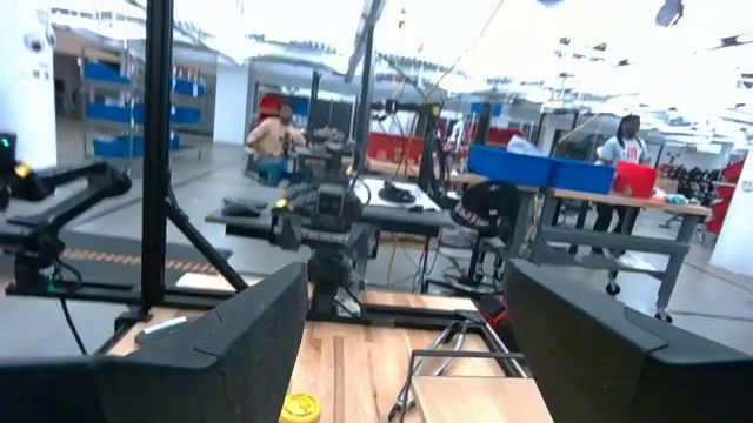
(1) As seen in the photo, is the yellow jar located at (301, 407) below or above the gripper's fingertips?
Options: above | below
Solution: below
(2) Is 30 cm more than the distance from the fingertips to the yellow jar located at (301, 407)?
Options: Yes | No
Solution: No
